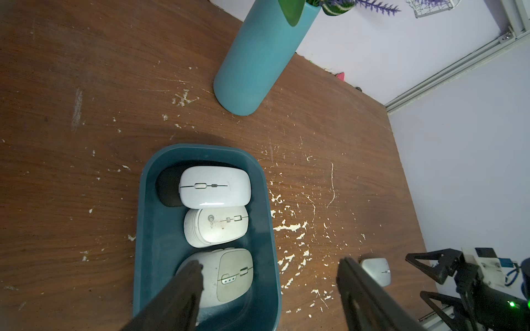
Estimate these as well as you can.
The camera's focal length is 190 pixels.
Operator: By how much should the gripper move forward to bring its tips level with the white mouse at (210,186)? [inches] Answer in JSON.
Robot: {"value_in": 5.8}
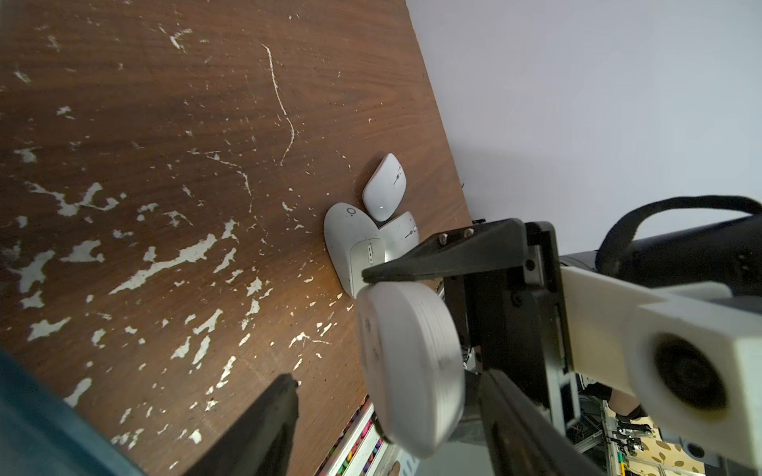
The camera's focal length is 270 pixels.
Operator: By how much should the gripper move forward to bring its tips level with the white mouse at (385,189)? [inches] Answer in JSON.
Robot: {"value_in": 11.6}
